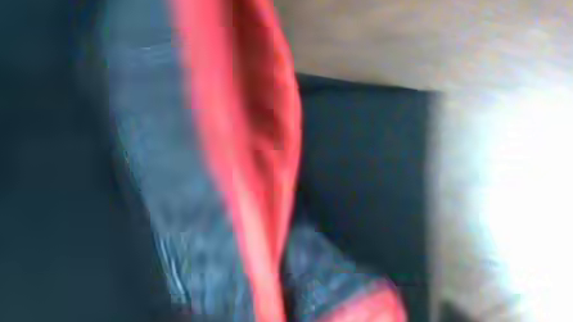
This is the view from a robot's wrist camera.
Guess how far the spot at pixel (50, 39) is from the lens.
around 19.2 cm
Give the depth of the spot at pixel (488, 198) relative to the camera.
around 20.9 cm
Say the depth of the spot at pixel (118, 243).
around 19.6 cm
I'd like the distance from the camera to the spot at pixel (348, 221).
around 20.6 cm
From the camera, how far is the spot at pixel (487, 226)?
around 21.0 cm
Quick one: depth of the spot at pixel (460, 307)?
around 21.3 cm
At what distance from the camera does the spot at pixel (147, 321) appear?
around 19.9 cm
